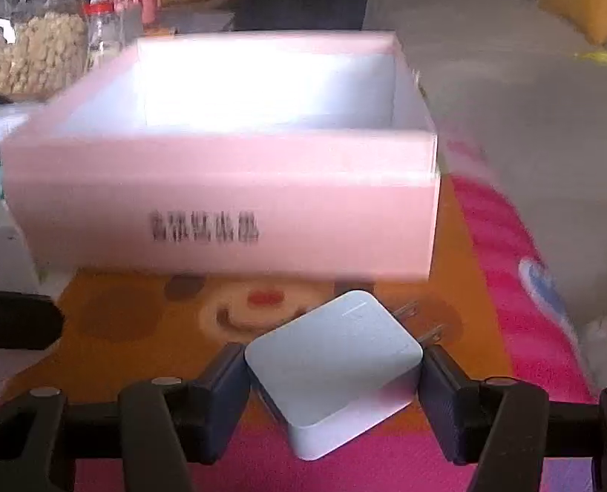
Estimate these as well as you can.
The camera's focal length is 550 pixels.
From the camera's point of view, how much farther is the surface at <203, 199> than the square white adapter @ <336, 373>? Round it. 4 inches
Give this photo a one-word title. Grasp
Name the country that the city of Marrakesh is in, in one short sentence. Marrakesh is in Morocco.
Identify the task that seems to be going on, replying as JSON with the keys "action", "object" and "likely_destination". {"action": "pick and place", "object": "white power adapter", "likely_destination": "open pink box"}
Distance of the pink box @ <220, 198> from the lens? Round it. 9 inches
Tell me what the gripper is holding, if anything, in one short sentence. The gripper is holding a white power adapter with two metal prongs.
